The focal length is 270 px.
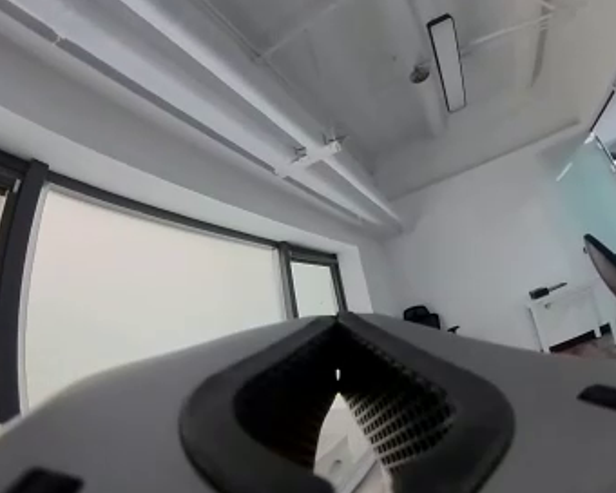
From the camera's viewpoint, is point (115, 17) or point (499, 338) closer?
point (115, 17)

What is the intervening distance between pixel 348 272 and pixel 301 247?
690 mm

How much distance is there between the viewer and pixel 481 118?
10.044ft

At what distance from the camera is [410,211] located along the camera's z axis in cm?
353.2

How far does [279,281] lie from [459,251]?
2.313 metres

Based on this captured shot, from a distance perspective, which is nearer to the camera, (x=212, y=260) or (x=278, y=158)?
(x=278, y=158)

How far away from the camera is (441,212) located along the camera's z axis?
3.304 m

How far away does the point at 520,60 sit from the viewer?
2.214 metres

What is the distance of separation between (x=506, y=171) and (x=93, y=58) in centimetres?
398.7

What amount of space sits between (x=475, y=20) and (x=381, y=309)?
320.3 cm

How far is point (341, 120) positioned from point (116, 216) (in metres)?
2.545

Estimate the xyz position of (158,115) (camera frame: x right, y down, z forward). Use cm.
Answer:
(-67.4, -54.7, 103.7)

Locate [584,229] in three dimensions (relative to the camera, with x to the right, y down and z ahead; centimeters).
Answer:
(322.8, -2.1, 234.1)

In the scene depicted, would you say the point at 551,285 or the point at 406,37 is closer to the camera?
the point at 406,37

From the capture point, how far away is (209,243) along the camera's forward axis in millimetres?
1692

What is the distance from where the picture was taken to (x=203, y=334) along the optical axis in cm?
149.8

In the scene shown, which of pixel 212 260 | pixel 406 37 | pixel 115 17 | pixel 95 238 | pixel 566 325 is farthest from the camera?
pixel 566 325

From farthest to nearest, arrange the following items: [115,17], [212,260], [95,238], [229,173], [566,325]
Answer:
[566,325], [212,260], [229,173], [95,238], [115,17]

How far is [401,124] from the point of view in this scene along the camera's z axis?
3160 mm

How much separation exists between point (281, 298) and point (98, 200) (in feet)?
4.607

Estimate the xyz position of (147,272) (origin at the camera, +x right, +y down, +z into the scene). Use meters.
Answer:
(-0.795, 0.154, 1.299)

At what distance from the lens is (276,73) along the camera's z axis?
2.019m

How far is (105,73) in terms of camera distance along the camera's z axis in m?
0.767
